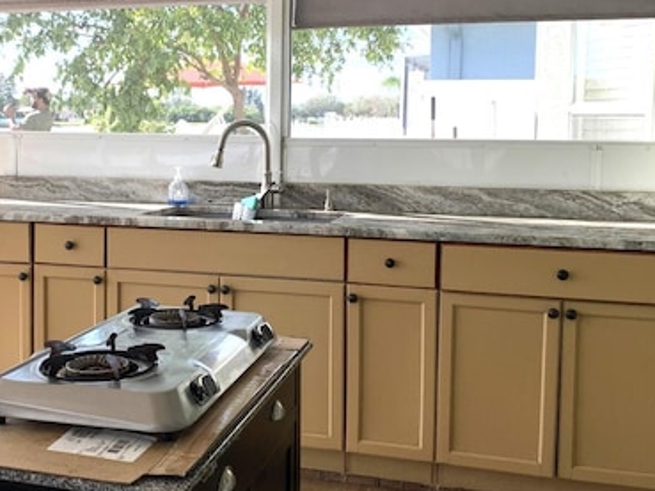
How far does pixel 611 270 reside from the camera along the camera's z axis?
2784mm

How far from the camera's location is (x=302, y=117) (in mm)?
3594

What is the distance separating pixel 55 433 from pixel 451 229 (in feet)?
6.05

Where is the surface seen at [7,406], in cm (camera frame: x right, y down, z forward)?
(-50, 25, 132)

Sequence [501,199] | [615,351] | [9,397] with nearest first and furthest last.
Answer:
[9,397], [615,351], [501,199]

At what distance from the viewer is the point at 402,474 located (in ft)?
10.2

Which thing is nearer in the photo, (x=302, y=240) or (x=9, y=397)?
(x=9, y=397)

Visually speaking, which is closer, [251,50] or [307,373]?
[307,373]

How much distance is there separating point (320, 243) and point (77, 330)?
3.36 ft

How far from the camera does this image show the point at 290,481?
1969mm

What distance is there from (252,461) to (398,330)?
145cm

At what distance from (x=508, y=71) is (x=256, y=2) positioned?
3.46 feet

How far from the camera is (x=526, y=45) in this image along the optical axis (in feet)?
11.1

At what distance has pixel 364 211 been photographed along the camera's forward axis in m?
3.50

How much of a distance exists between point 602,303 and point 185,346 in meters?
1.65

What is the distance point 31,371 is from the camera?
140 cm

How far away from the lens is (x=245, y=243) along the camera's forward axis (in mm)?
3051

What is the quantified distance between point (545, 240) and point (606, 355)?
41cm

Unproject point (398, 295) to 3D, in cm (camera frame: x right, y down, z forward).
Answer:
(23, 17, 294)

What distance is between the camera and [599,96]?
3.38 meters

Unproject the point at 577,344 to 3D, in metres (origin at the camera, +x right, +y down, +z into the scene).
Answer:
(0.78, 0.31, 2.84)

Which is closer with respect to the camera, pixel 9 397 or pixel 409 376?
pixel 9 397

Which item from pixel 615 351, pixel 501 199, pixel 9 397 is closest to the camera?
pixel 9 397
